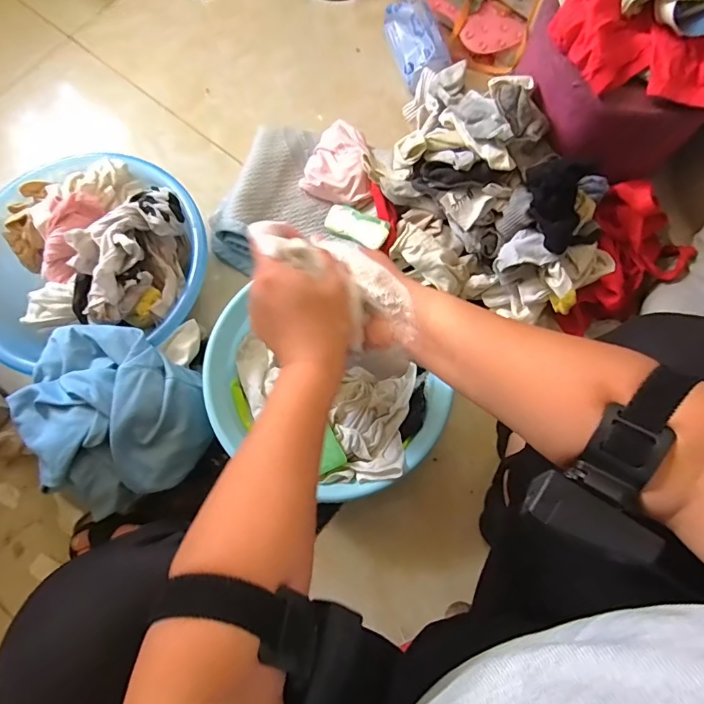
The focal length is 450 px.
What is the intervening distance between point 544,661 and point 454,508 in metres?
0.515

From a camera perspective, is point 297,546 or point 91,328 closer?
point 297,546

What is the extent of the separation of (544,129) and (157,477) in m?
0.743

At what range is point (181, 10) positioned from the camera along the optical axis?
3.204 ft

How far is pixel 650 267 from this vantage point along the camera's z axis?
71.9 cm

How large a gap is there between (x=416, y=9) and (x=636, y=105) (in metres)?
0.513

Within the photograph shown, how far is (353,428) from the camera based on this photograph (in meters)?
0.627

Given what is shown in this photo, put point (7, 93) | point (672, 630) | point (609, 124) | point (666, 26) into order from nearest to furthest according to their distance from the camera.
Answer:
1. point (672, 630)
2. point (666, 26)
3. point (609, 124)
4. point (7, 93)

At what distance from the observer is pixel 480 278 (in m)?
0.743

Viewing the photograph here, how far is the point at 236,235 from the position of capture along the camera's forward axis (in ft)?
2.509

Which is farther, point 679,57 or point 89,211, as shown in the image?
point 89,211

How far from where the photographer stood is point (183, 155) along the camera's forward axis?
34.60 inches

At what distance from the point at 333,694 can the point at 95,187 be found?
28.64 inches

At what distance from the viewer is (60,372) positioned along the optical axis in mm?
605

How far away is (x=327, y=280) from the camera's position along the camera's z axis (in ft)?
1.048

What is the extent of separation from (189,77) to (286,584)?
1.034 metres

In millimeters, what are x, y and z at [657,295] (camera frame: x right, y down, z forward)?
(512, -94, 748)

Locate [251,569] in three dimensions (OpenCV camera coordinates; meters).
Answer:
(-0.052, 0.112, 0.230)

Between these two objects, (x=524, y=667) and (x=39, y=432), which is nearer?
(x=524, y=667)

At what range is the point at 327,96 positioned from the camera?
0.928 metres

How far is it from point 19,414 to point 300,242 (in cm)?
49.6

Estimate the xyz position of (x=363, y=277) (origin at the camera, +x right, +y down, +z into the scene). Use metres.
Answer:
(0.008, -0.056, 0.334)

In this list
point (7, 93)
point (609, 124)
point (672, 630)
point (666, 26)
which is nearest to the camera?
point (672, 630)
